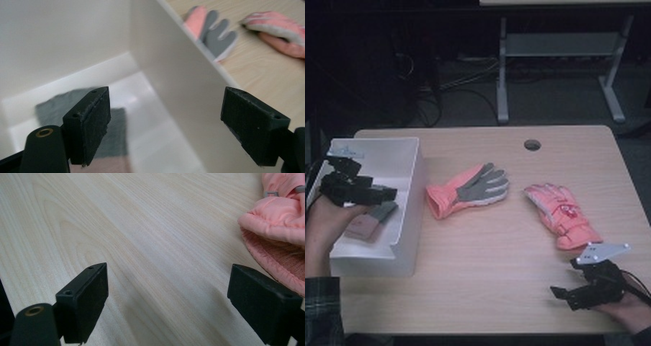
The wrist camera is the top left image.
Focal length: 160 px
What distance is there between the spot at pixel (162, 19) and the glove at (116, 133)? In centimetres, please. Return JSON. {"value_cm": 16.3}
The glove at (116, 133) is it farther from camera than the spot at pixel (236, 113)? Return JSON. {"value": true}
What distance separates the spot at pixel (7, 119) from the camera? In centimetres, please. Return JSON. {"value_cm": 21.6}
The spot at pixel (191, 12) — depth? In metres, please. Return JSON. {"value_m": 0.294}
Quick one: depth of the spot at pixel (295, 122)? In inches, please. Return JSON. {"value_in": 10.8}
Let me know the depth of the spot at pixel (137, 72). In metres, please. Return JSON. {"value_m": 0.274}
